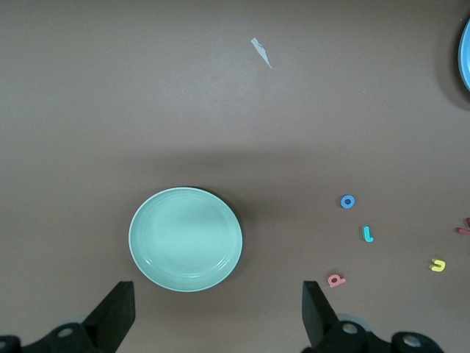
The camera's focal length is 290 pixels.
Horizontally speaking, is the green plate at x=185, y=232 right of the tool tip?

No.

Report the distance the green plate lies ahead of the fingertips along the gripper's heading. Roughly is fine.

34 cm.

